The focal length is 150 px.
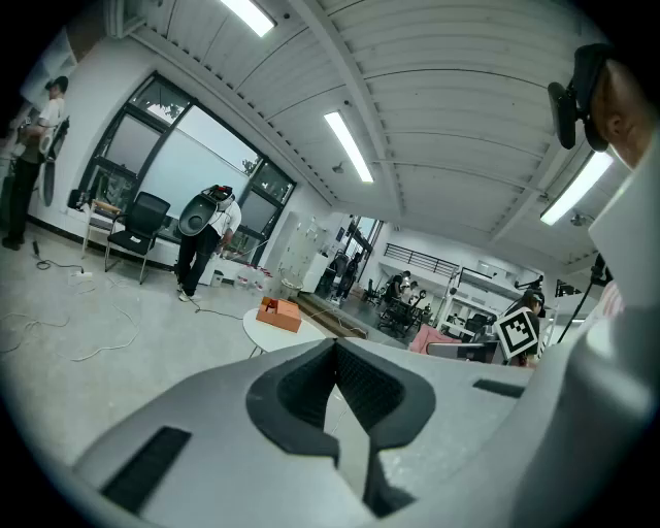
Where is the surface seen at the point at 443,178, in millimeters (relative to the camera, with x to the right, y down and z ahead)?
(1702, -1284, 1878)

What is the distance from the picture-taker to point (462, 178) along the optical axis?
5.467 ft

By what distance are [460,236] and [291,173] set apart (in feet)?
12.755

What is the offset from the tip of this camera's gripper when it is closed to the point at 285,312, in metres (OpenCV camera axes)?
(-0.262, 0.219, 0.710)

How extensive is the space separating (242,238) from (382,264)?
6784 millimetres

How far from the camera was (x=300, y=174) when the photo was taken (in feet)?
10.399

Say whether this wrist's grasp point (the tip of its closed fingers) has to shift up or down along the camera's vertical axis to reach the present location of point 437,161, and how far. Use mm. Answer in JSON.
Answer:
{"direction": "up", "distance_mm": 1448}

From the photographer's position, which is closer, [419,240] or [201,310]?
[201,310]

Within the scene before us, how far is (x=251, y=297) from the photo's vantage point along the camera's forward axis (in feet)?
8.639

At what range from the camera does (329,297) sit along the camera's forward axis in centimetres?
454.4

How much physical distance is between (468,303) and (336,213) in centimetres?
405.1

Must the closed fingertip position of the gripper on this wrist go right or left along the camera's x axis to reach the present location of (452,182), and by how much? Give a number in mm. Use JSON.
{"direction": "right", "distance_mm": 1815}

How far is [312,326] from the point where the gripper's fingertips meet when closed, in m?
0.993

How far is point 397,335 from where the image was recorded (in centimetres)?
324.1

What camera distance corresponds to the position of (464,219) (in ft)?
7.938

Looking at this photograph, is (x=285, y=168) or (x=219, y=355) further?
(x=285, y=168)

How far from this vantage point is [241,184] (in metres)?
2.592

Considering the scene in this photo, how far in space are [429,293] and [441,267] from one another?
140.1cm

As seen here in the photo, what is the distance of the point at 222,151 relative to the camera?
2.068 meters

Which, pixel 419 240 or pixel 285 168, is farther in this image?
pixel 419 240

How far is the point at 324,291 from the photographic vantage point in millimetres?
5077

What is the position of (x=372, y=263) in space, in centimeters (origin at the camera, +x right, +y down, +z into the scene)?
(208.5, -1.3, 764.2)

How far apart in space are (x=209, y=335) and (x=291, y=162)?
3.234 m

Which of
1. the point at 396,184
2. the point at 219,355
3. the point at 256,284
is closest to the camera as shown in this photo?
the point at 219,355

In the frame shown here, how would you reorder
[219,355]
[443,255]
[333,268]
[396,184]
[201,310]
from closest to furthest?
[219,355] < [201,310] < [396,184] < [333,268] < [443,255]

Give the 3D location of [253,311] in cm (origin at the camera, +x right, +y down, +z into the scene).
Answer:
(-43.6, 27.1, 79.9)

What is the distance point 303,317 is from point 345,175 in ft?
10.002
